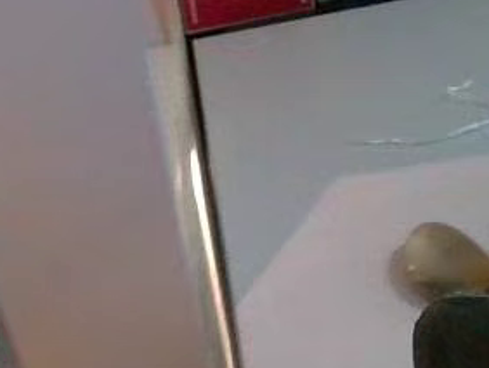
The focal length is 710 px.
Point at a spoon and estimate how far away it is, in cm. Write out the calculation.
Position in the image: (446, 259)
Edge pixels: (390, 268), (487, 254)
Size in pixels = sqrt((487 - 390)**2 + (268 - 254)**2) = 98 px
True size ~ 4.2 cm
Distance from the camera = focal length * true size / size in pixels = 710 * 4.2 / 98 = 30.4 cm
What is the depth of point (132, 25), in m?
0.242
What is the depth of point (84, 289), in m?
0.298
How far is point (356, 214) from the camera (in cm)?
38.0
